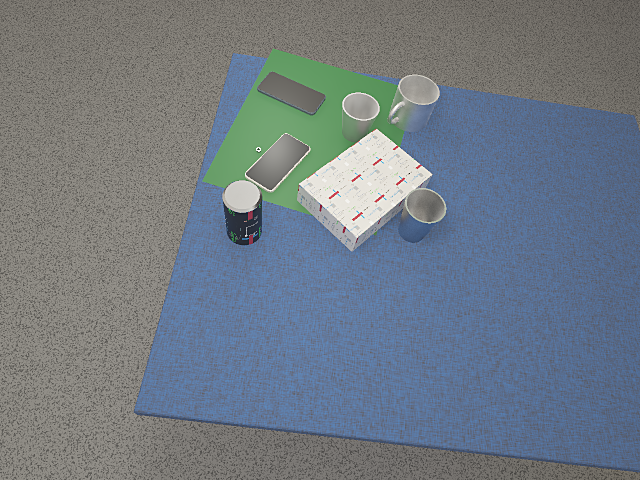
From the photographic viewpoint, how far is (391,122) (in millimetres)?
1023

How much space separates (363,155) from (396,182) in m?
0.088

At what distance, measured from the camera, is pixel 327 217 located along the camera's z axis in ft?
2.888

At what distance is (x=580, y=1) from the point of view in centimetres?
248.2

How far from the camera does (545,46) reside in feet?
7.410

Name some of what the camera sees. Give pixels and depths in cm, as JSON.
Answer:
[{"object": "can", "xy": [243, 212], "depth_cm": 76.9}]

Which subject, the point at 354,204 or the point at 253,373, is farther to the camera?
the point at 354,204

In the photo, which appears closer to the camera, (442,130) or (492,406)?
(492,406)

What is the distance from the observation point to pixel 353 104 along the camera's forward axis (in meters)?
1.005

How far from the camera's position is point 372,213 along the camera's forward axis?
0.870 metres

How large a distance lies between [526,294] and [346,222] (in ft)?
1.218

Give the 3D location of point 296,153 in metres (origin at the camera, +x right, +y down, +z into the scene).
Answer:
(-0.049, -0.182, 0.981)

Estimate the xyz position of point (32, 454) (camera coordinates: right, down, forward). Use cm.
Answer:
(-73.5, 54.8, 119.4)

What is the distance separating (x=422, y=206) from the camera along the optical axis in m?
0.901

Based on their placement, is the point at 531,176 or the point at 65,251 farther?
the point at 65,251

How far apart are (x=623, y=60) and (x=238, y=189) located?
2333 mm

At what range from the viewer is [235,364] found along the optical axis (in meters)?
0.764

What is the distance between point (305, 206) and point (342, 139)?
0.663ft
